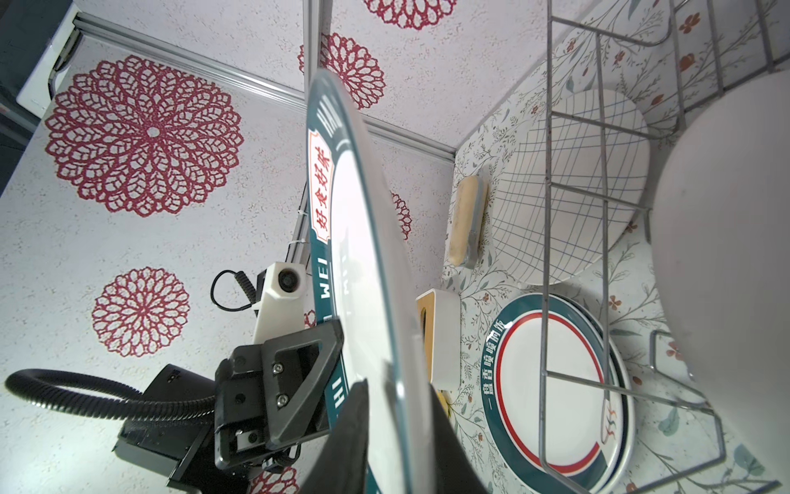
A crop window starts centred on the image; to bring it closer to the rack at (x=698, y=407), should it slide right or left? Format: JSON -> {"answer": "right"}
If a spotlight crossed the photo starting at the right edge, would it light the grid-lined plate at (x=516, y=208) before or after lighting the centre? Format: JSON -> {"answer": "before"}
